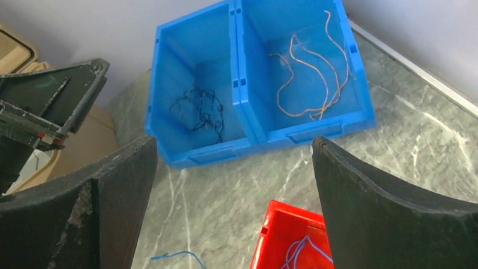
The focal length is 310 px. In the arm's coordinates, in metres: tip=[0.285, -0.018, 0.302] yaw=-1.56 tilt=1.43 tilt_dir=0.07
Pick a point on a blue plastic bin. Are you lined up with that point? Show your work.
Blue plastic bin: pixel (279, 9)
Spot straight below the gripper: (338, 231)
Error right in the image ~ -0.031 m
Error up in the image ~ 0.331 m
Image right, in the arm's axes = (cos(yaw), sin(yaw)) = (cos(-1.56), sin(-1.56)) = (0.011, -1.000)
Image up, in the arm's axes = (-sin(yaw), cos(yaw)) = (1.000, 0.011)
Move = error right * image right + error up * image up = -0.031 * (0.011, -1.000) + 0.331 * (1.000, 0.011) = (0.331, 0.035) m
Target = tip + move = (0.285, -0.018) + (0.331, 0.035) = (0.616, 0.017) m
Distance to move = sqrt(0.331**2 + 0.035**2) = 0.333 m
Lined up (within 0.02 m)? 0.333 >= 0.02, so no
